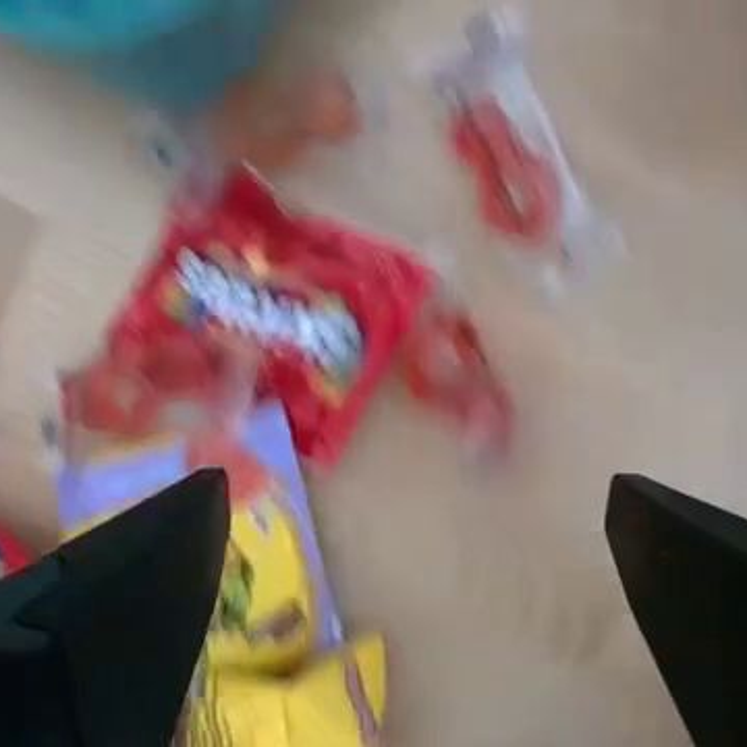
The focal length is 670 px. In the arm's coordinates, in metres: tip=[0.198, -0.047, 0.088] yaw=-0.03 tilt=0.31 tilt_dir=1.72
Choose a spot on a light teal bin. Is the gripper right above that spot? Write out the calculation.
Light teal bin: pixel (164, 48)
Where the gripper would land: (410, 422)
Error right in the image: about -0.075 m
Error up in the image: about 0.113 m
Image right, in the arm's axes = (cos(yaw), sin(yaw)) = (cos(-0.03), sin(-0.03)) = (1.000, -0.030)
Image up, in the arm's axes = (-sin(yaw), cos(yaw)) = (0.030, 1.000)
Move = error right * image right + error up * image up = -0.075 * (1.000, -0.030) + 0.113 * (0.030, 1.000) = (-0.072, 0.115) m
New position = tip + move = (0.198, -0.047) + (-0.072, 0.115) = (0.126, 0.068) m
Distance to move = sqrt((-0.072)^2 + 0.115^2) = 0.136 m
Lined up (within 0.02 m)? 0.136 >= 0.02, so no
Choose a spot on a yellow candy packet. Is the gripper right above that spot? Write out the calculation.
Yellow candy packet: pixel (312, 708)
Where the gripper would land: (410, 422)
Error right in the image: about -0.029 m
Error up in the image: about -0.083 m
Image right, in the arm's axes = (cos(yaw), sin(yaw)) = (cos(-0.03), sin(-0.03)) = (1.000, -0.030)
Image up, in the arm's axes = (-sin(yaw), cos(yaw)) = (0.030, 1.000)
Move = error right * image right + error up * image up = -0.029 * (1.000, -0.030) + (-0.083) * (0.030, 1.000) = (-0.031, -0.082) m
New position = tip + move = (0.198, -0.047) + (-0.031, -0.082) = (0.167, -0.129) m
Distance to move = sqrt((-0.031)^2 + (-0.082)^2) = 0.088 m
Lined up (within 0.02 m)? 0.088 >= 0.02, so no
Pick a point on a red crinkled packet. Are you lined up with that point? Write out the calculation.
Red crinkled packet: pixel (303, 287)
Where the gripper would land: (410, 422)
Error right in the image: about -0.031 m
Error up in the image: about 0.040 m
Image right, in the arm's axes = (cos(yaw), sin(yaw)) = (cos(-0.03), sin(-0.03)) = (1.000, -0.030)
Image up, in the arm's axes = (-sin(yaw), cos(yaw)) = (0.030, 1.000)
Move = error right * image right + error up * image up = -0.031 * (1.000, -0.030) + 0.040 * (0.030, 1.000) = (-0.030, 0.041) m
New position = tip + move = (0.198, -0.047) + (-0.030, 0.041) = (0.168, -0.006) m
Distance to move = sqrt((-0.030)^2 + 0.041^2) = 0.051 m
Lined up (within 0.02 m)? 0.051 >= 0.02, so no
